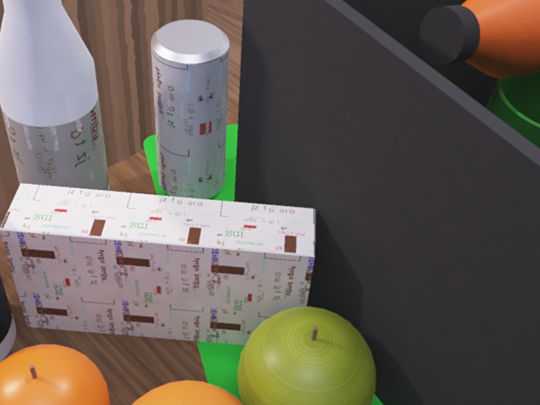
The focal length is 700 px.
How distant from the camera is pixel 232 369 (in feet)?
1.46

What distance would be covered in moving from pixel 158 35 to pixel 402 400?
282 millimetres

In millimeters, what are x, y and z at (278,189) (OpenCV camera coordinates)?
(5, -9, 460)

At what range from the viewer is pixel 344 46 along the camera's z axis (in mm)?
345

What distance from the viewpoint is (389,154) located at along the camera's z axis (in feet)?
1.12

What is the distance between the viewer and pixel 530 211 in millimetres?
276

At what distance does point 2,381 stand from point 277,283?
158 mm

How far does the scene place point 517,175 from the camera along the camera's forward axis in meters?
0.28

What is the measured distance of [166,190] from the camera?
548 millimetres

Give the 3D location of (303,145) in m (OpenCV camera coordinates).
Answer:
(0.020, -0.033, 0.412)

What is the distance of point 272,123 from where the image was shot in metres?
0.44

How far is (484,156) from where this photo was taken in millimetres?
288

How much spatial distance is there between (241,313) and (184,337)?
0.05 meters

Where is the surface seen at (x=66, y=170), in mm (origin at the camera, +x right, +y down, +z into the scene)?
(-131, -21, 454)

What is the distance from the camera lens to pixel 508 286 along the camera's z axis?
0.990 ft

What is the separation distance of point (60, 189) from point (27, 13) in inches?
4.03
